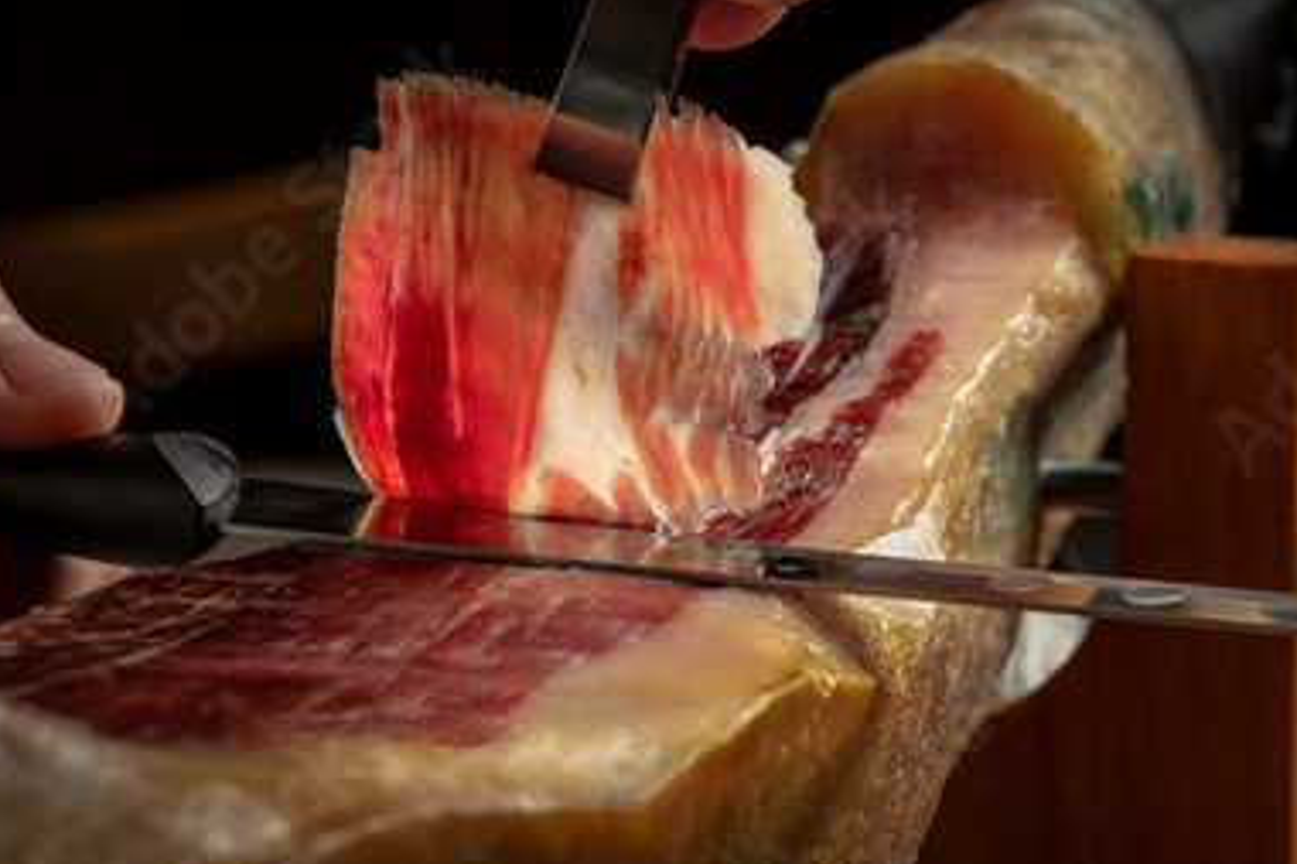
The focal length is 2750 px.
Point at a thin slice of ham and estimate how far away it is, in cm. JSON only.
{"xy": [561, 312], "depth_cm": 36.4}
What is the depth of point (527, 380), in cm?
36.4
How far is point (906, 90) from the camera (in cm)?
50.7
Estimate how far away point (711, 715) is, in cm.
30.2
